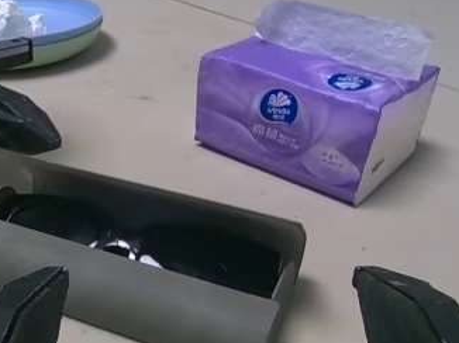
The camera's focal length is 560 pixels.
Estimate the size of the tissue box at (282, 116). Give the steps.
True size: about 14.4 cm
Edges: (197, 102), (418, 139)
Apparent size = sqrt((418 - 197)^2 + (139 - 102)^2) = 224 px
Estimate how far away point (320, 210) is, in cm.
32.4
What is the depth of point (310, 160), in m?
0.327
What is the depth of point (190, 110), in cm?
44.0
